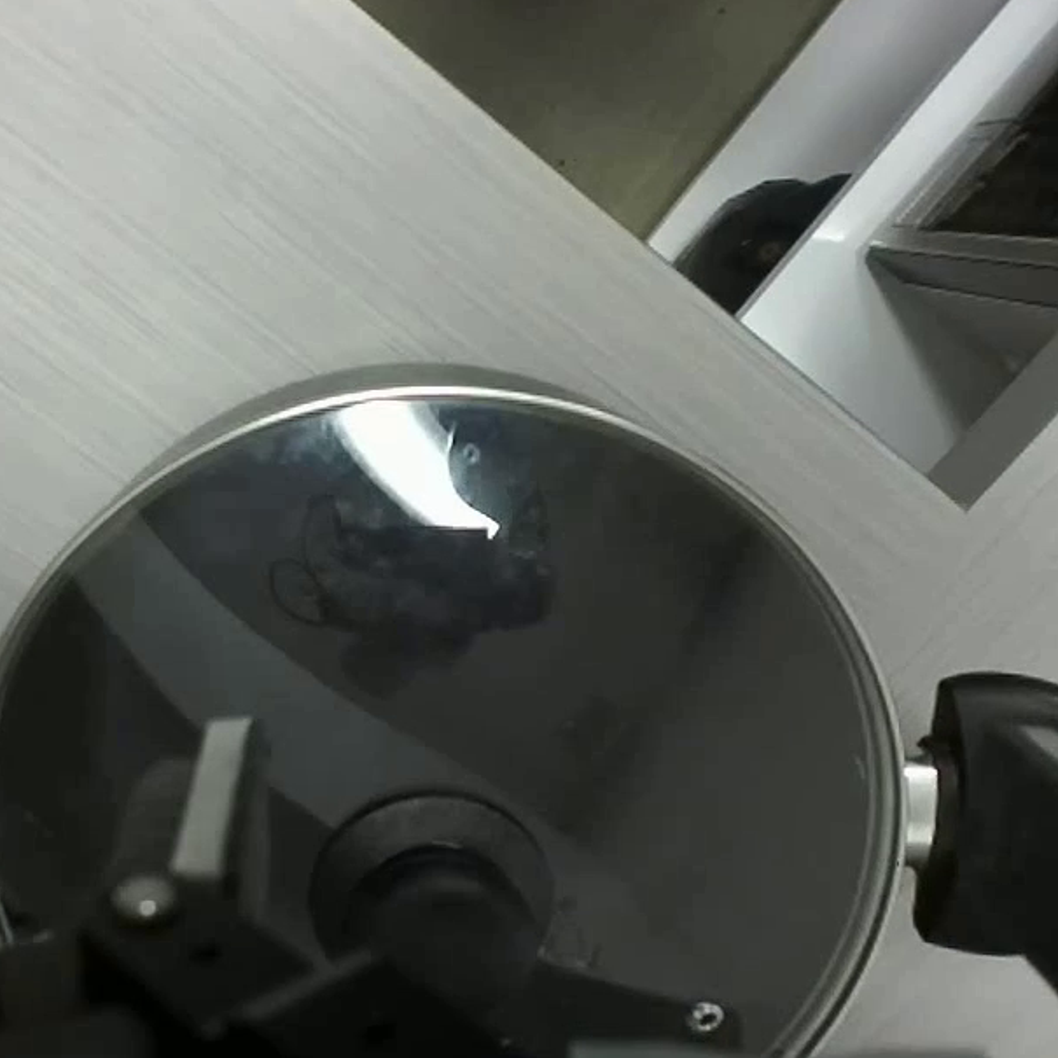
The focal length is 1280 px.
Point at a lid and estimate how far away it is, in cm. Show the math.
Position in the image: (520, 632)
Edges: (30, 599), (896, 786)
Size in the image = √((896 − 30)² + (786 − 599)²) = 886 px
Physical size ≈ 22.7 cm
Depth = focal length × physical size ÷ size in the image = 1280 × 22.7 ÷ 886 = 32.8 cm
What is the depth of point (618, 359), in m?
0.405
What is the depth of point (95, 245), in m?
0.394
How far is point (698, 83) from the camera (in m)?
1.251
